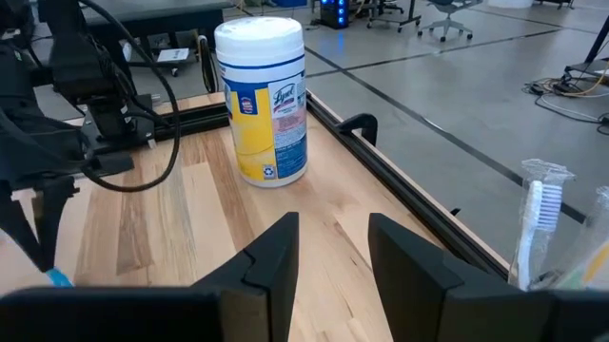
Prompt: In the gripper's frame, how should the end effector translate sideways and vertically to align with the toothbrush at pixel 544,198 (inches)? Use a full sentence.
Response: Aligning the claw with the toothbrush at pixel 544,198 in the gripper's own frame takes 5.2 inches to the right and 0.9 inches down.

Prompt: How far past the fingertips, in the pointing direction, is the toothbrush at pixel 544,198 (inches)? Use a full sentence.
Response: The remaining forward travel before the fingers are even with the toothbrush at pixel 544,198 is 2.8 inches.

